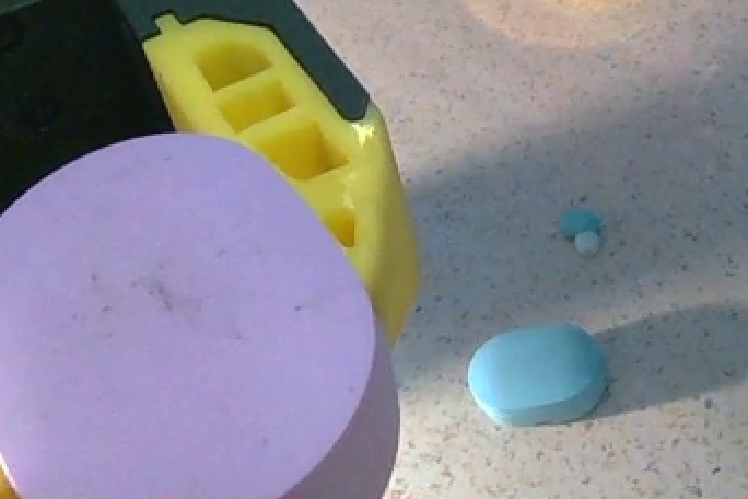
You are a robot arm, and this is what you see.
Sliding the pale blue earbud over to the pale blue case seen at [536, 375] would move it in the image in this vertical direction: down.
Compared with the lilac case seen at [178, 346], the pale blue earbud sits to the right in the photo.
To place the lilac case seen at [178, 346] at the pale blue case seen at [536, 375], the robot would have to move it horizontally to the right in the image.
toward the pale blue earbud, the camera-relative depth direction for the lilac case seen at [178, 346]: farther
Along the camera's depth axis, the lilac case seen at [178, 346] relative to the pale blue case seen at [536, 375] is closer.
